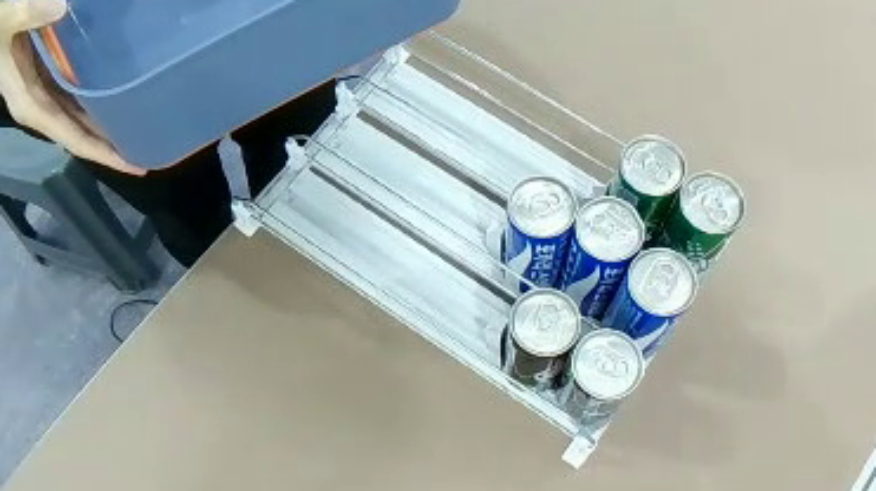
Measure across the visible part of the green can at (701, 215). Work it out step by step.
Real span ≈ 4.6 cm
Endpoints: (678, 200), (730, 234)
Span in the image = √((730 − 678)² + (234 − 200)²) = 62 px
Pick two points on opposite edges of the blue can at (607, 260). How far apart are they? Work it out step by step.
Real span ≈ 4.6 cm
Endpoints: (573, 242), (627, 271)
Span in the image = √((627 − 573)² + (271 − 242)²) = 61 px
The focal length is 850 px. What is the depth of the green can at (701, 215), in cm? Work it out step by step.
Distance from the camera = focal length × real span / span in the image = 850 × 4.6 / 62 = 63.1 cm
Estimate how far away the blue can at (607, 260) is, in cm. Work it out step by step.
Distance from the camera = focal length × real span / span in the image = 850 × 4.6 / 61 = 64.1 cm
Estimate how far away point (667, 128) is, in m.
0.79
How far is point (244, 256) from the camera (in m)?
0.77
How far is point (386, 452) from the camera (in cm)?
70.1
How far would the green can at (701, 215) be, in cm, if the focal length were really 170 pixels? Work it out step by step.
Distance from the camera = focal length × real span / span in the image = 170 × 4.6 / 62 = 12.6 cm
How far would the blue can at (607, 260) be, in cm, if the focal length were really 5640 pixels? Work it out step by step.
Distance from the camera = focal length × real span / span in the image = 5640 × 4.6 / 61 = 425.3 cm
